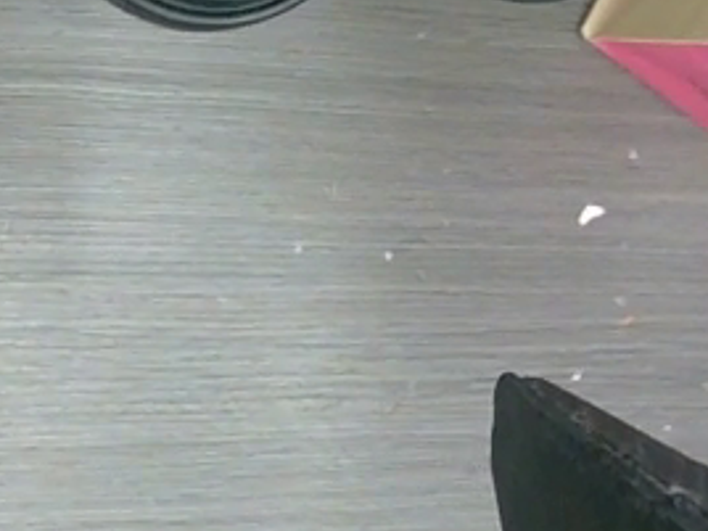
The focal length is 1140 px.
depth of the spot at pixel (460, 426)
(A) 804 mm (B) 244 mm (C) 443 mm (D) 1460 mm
(C) 443 mm
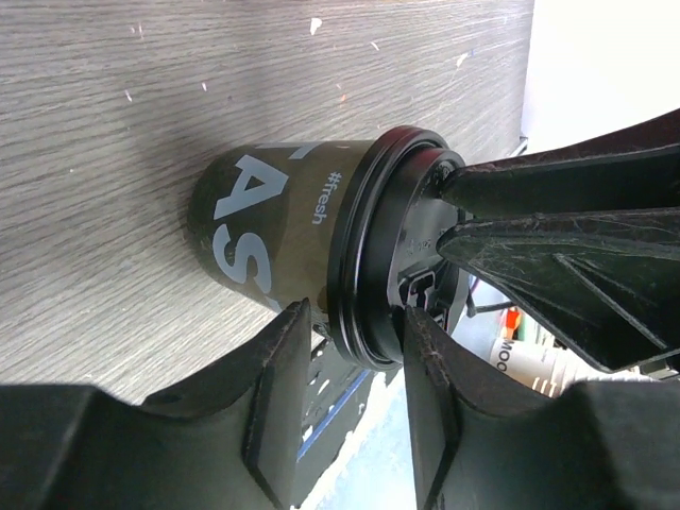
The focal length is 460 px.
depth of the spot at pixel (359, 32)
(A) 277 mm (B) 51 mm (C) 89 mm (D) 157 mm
(A) 277 mm
